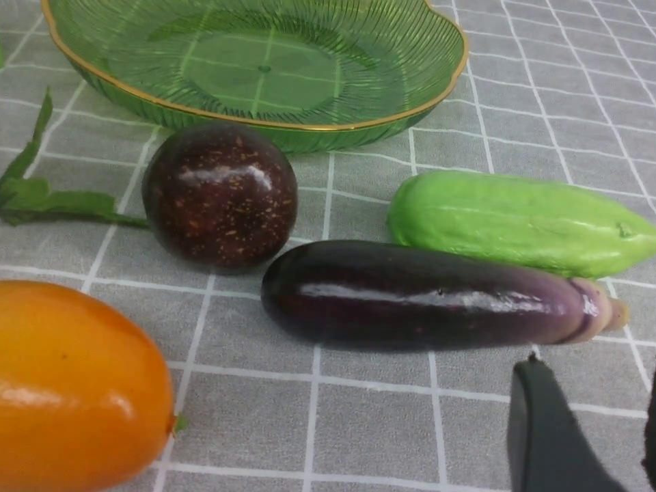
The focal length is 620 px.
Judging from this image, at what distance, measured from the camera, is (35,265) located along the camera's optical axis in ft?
0.882

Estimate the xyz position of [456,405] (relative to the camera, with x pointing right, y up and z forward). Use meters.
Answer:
(0.051, -0.063, 0.241)

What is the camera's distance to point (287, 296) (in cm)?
23.7

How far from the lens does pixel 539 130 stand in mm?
407

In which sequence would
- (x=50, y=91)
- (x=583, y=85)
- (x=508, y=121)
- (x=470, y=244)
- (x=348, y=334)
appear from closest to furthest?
1. (x=348, y=334)
2. (x=470, y=244)
3. (x=50, y=91)
4. (x=508, y=121)
5. (x=583, y=85)

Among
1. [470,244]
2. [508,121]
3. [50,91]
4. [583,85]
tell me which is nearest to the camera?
[470,244]

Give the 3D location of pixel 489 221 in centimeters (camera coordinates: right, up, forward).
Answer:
(7.1, 1.1, 26.7)

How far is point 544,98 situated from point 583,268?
0.202 meters

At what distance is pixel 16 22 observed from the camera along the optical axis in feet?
1.363

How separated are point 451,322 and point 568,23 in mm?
412

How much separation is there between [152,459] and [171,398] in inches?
0.74

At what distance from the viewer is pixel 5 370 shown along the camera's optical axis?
164 mm

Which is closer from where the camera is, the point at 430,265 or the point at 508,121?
the point at 430,265

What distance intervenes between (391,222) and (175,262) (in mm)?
99

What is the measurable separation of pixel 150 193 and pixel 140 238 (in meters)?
0.045

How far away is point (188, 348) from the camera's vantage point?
0.811 ft

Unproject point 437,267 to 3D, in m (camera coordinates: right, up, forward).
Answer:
(0.044, -0.009, 0.248)

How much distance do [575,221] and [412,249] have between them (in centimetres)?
7.6

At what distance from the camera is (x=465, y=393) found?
24.6 cm

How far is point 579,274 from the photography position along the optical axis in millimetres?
281

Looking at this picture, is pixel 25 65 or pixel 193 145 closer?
pixel 193 145

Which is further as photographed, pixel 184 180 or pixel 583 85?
pixel 583 85

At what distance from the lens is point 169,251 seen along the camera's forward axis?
0.261 meters
